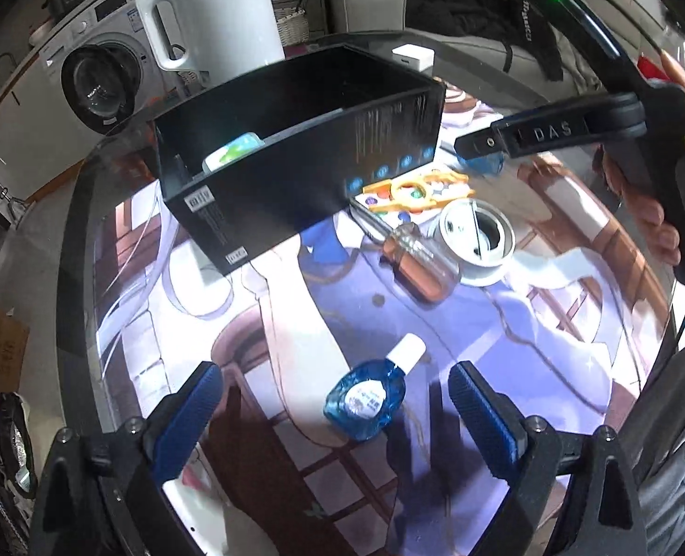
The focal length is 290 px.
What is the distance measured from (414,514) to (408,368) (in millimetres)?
79

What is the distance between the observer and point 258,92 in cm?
18.9

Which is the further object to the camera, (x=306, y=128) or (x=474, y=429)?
(x=306, y=128)

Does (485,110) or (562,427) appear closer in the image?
(562,427)

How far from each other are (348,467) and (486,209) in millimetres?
171

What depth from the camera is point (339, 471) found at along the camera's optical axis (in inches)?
4.63

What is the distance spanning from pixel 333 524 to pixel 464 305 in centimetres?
13.9

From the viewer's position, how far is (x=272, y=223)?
159mm

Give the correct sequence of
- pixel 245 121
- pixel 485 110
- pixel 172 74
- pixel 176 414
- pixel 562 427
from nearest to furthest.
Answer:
1. pixel 176 414
2. pixel 562 427
3. pixel 245 121
4. pixel 485 110
5. pixel 172 74

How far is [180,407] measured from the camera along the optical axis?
74 millimetres

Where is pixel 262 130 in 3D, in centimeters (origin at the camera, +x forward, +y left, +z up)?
(22.1, 6.9, 12.9)

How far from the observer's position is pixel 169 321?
160 mm

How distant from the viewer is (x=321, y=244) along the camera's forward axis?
0.179 meters

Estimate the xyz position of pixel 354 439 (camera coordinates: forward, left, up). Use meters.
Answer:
(0.125, -0.006, -0.079)

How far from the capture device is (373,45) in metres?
0.379

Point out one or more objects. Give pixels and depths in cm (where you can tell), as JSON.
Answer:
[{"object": "round silver tin", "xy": [477, 243], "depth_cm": 15.5}, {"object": "copper-coloured small bottle", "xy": [419, 261], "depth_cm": 14.4}, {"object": "yellow ring", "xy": [414, 191]}, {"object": "black box", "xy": [293, 159], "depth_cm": 13.0}, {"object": "white cap", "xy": [407, 352], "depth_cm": 13.1}]

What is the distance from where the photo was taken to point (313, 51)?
18.4 cm

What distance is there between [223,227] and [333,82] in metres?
0.181
